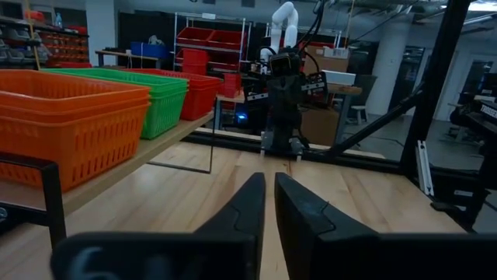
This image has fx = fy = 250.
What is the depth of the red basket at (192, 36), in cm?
461.3
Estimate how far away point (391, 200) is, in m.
0.567
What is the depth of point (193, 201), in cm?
46.8
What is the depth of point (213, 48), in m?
4.625
